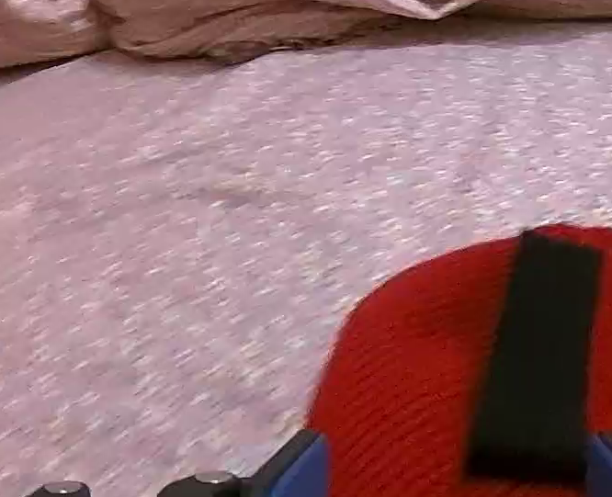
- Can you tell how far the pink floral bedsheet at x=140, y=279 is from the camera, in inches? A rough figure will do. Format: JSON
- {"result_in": 14}
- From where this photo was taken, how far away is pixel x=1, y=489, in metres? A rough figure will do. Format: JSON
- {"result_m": 0.27}
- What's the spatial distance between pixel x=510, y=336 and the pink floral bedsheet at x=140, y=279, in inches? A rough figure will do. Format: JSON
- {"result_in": 8}
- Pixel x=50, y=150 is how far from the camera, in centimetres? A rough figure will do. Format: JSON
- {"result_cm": 52}
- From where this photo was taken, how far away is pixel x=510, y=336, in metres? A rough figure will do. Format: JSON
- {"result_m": 0.25}
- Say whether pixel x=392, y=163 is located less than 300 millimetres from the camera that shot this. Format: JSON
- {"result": false}
